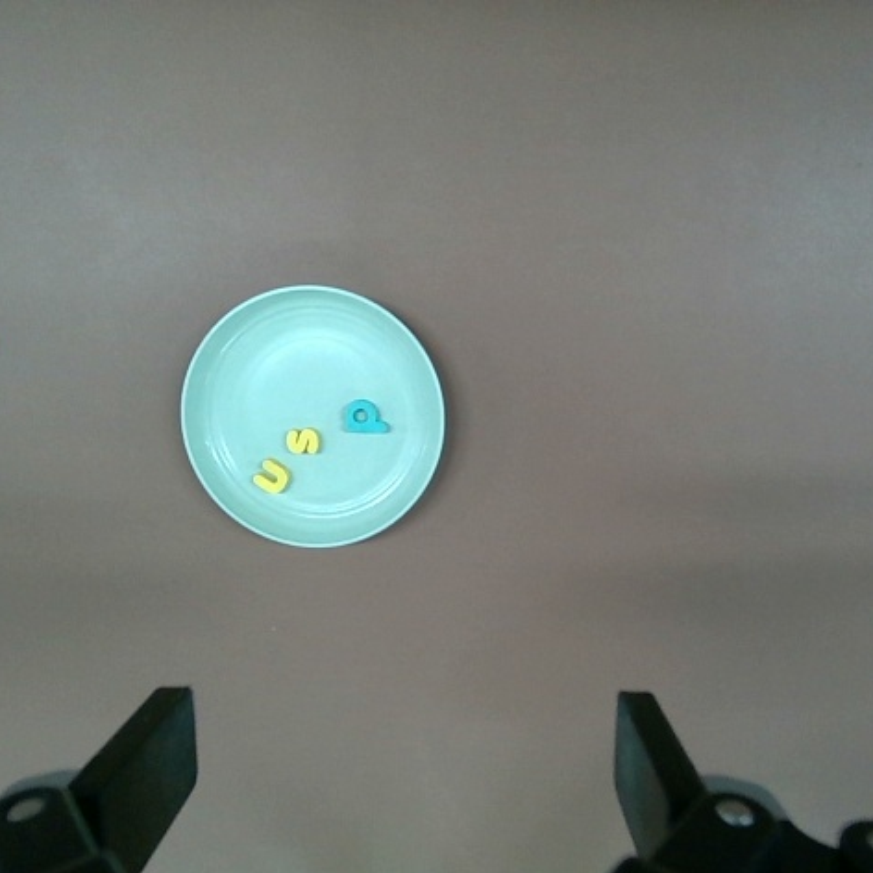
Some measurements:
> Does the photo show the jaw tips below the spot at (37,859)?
No.
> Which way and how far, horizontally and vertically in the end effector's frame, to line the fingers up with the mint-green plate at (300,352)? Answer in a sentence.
Move the gripper 10.7 cm to the left and 8.7 cm up.
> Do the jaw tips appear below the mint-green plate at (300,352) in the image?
Yes.
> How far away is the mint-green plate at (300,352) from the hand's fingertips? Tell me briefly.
Something like 42.2 cm.
